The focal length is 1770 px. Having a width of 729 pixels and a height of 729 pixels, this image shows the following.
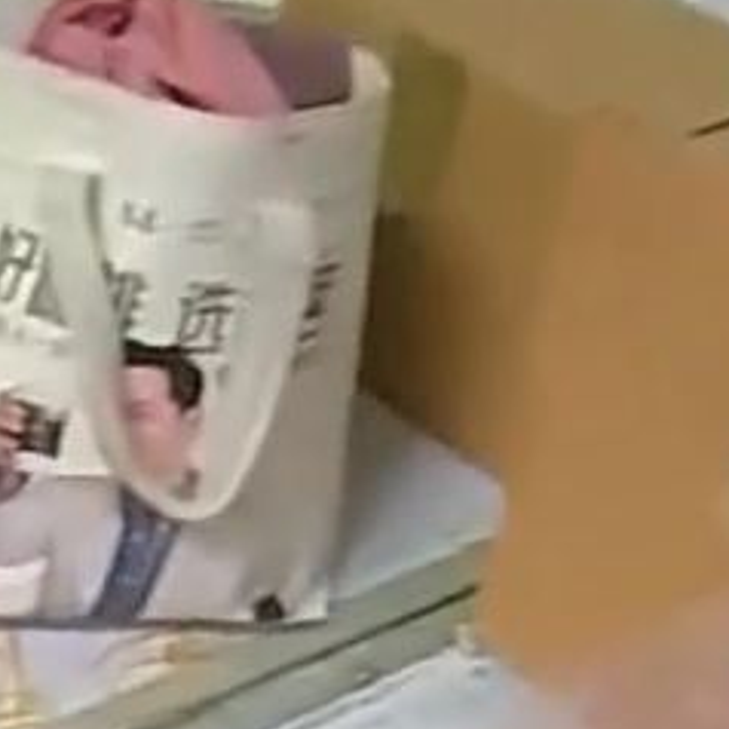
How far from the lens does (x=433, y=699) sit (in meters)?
0.837

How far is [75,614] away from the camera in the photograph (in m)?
0.812

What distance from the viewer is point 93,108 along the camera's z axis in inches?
27.13

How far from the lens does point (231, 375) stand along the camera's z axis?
0.740 meters

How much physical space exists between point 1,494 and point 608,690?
0.924ft

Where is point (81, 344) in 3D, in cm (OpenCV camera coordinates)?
(-11.9, -0.9, 74.0)

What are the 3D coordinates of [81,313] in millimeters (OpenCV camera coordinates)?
(-118, -21, 738)

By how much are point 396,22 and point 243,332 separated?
34.9 centimetres

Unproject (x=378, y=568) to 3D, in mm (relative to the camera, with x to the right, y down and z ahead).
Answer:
(7, 108, 941)

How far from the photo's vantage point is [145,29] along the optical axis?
766 mm

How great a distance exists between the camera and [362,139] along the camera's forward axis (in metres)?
0.690

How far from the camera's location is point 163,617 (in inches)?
32.62

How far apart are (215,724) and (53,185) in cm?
26.1

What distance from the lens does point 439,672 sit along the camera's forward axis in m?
0.849

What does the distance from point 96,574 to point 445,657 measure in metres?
0.178

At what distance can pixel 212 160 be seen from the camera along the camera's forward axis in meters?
0.691

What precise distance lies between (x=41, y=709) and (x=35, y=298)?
0.188m

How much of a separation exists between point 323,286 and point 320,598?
0.616 feet
